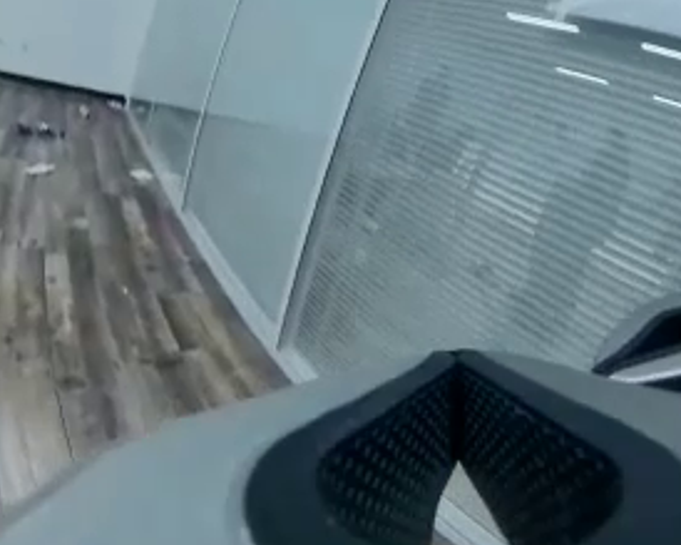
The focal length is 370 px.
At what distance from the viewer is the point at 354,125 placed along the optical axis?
3.452 ft

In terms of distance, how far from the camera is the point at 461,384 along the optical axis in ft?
0.335

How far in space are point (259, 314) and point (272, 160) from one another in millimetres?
571

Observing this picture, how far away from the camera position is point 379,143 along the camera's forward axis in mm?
986

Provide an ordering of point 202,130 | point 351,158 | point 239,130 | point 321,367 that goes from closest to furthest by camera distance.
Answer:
point 351,158, point 321,367, point 239,130, point 202,130

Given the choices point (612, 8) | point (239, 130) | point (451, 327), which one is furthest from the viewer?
point (239, 130)

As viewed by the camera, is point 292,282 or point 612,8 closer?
point 612,8

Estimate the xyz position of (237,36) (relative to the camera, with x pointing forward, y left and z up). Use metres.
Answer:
(1.594, 0.543, 1.074)

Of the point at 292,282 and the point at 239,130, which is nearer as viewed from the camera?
the point at 292,282

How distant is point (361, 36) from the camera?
100.2cm

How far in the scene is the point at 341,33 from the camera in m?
1.063

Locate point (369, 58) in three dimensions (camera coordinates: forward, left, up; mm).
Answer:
(992, -60, 619)

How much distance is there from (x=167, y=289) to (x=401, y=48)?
1257mm

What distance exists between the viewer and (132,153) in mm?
2525

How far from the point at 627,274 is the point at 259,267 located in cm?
122.0

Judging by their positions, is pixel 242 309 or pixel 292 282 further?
pixel 242 309

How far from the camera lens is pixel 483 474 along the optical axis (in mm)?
99

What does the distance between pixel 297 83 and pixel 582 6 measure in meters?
0.963

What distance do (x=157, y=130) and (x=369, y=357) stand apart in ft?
7.356

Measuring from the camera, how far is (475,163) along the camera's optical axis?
78.6cm

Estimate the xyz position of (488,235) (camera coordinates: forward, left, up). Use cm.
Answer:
(79.0, -32.3, 7.5)

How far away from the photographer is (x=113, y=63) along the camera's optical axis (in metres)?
3.108

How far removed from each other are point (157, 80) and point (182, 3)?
0.581 meters
